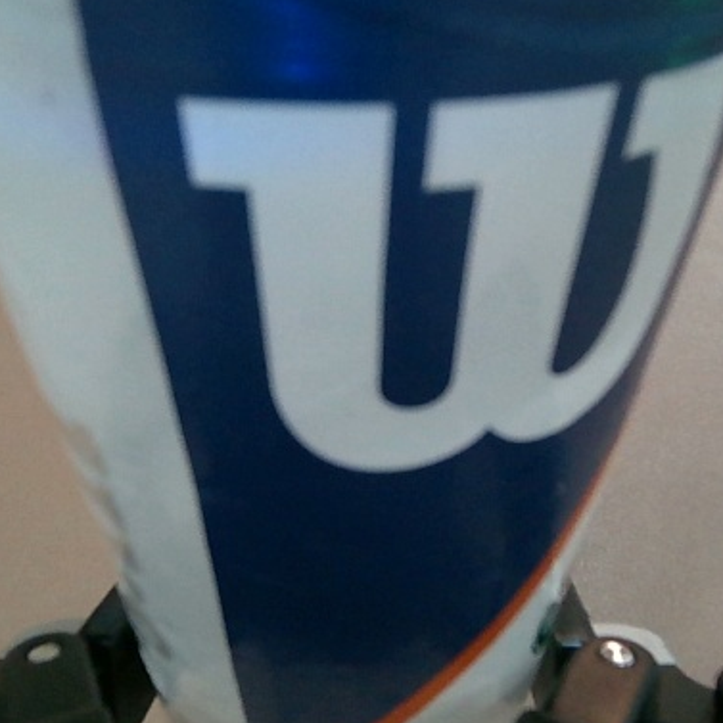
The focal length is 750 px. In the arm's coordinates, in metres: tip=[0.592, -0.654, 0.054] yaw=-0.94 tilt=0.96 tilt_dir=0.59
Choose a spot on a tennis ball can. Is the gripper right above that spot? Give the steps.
Tennis ball can: pixel (334, 144)
Where the gripper would land: (350, 698)
Offset right in the picture ≈ 0.000 m
Offset up in the picture ≈ -0.036 m, after correcting for the viewing angle (in raw pixels, the point is above the landing spot)
Picture right, in the arm's axes = (cos(yaw), sin(yaw)) = (cos(-0.94), sin(-0.94)) = (0.590, -0.808)
Picture up, in the arm's axes = (-sin(yaw), cos(yaw)) = (0.808, 0.590)
Move = offset right × picture right + offset up × picture up = 0.000 × (0.590, -0.808) + (-0.036) × (0.808, 0.590) = (-0.029, -0.021) m
Goal = tip + move = (0.592, -0.654) + (-0.029, -0.021) = (0.563, -0.675) m
Distance to move = √((-0.029)² + (-0.021)²) = 0.036 m
Lined up (within 0.02 m)? 0.036 ≥ 0.02, so no
